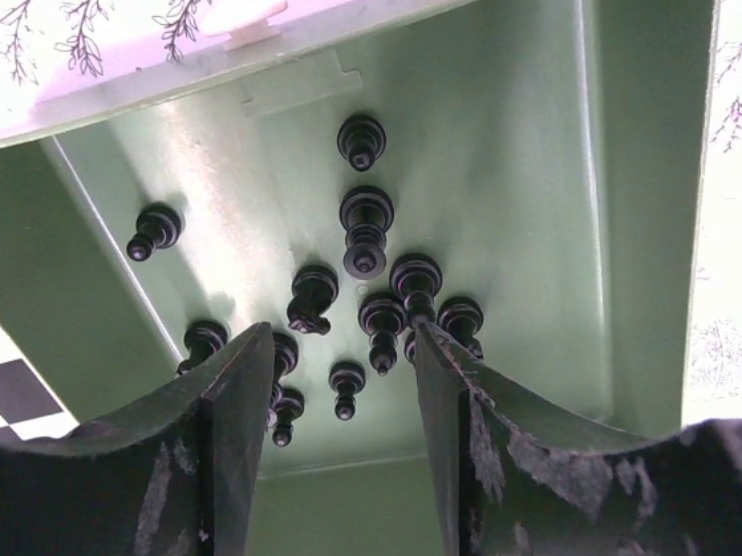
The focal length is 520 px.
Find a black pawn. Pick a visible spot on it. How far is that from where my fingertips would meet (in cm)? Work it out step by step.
Where the fingertips would meet: pixel (340, 340), depth ≈ 14.9 cm
Black pawn: pixel (157, 226), depth ≈ 18.1 cm
Ahead = object depth − fingertip depth = 18.1 − 14.9 = 3.2 cm
Right of the fingertips ≈ -6.4 cm
Down from the fingertips ≈ -3.5 cm
Distance = √(ahead² + right² + down²) = √(3.2² + (-6.4)² + (-3.5)²) = 8.0 cm
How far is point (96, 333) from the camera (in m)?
0.180
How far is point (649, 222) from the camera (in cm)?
14.3
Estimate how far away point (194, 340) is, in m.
0.208
